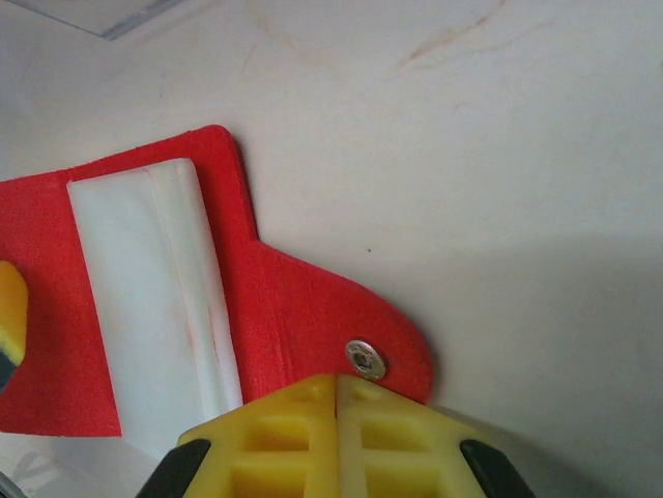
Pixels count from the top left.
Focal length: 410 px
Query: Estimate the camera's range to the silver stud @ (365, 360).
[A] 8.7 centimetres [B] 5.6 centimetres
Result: [A]
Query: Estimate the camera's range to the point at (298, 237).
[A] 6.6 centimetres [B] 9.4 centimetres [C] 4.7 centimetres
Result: [B]
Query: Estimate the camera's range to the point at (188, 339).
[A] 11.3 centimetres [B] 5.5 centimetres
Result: [A]
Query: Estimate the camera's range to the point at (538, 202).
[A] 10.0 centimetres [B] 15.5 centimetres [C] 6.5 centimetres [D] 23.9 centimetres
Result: [C]
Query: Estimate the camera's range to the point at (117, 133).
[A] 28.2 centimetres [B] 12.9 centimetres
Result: [B]
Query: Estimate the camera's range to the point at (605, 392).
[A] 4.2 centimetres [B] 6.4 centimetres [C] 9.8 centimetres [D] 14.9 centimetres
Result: [B]
